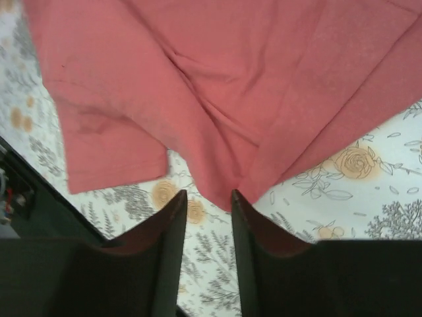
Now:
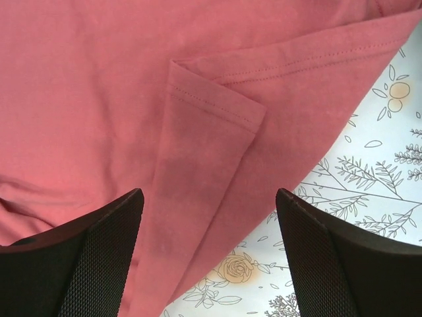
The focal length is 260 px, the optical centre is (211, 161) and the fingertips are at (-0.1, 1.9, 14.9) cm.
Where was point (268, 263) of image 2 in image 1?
[393, 163]
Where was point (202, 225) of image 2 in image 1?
[335, 106]
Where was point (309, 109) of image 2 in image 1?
out of view
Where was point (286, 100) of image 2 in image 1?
out of view
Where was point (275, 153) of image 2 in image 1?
out of view
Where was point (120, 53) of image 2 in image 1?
out of view
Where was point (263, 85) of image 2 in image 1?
out of view
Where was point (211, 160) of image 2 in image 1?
[363, 43]
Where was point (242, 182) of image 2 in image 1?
[388, 69]
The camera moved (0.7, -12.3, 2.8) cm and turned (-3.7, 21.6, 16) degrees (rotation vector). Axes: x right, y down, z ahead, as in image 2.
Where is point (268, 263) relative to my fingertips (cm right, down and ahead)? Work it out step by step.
In image 1: (393, 163)
Lens distortion: small
With the camera's turn undone = (393, 163) rotated by (3.7, -21.6, -16) degrees = (267, 117)
Disparity in y = 117 − 263 = -146 px
Pixels from centre = 117 − 161 = -44 px
Depth = (focal length × move down − pixels from centre × move ahead) / disparity = (260 × (-12.3) − (-44) × 2.8) / (-146) = (-3198 − (-123.2)) / (-146) = -3074.8 / (-146) = 21.1 cm
Right of the camera = (x − centre x) × depth / focal length = (268 − 211) × 21.1 / 260 = 4.6 cm
Down from the camera = (y − centre y) × depth / focal length = (263 − 161) × 21.1 / 260 = 8.3 cm
From the fingertips = (right, down, depth) − fingertips = (4.6, 8.3, 21.1) − (-0.1, 1.9, 14.9) = (4.7, 6.4, 6.2) cm
Between the fingers? no
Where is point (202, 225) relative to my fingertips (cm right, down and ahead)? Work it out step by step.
In image 1: (335, 106)
Lens distortion: small
With the camera's turn undone = (335, 106) rotated by (3.7, -21.6, -16) degrees = (211, 77)
Disparity in y = 77 − 225 = -148 px
Pixels from centre = 77 − 161 = -84 px
Depth = (focal length × move down − pixels from centre × move ahead) / disparity = (260 × (-12.3) − (-84) × 2.8) / (-148) = (-3198 − (-235.2)) / (-148) = -2962.8 / (-148) = 20.0 cm
Right of the camera = (x − centre x) × depth / focal length = (202 − 211) × 20.0 / 260 = -0.7 cm
Down from the camera = (y − centre y) × depth / focal length = (225 − 161) × 20.0 / 260 = 4.9 cm
From the fingertips = (right, down, depth) − fingertips = (-0.7, 4.9, 20.0) − (-0.1, 1.9, 14.9) = (-0.6, 3.0, 5.1) cm
Between the fingers? no
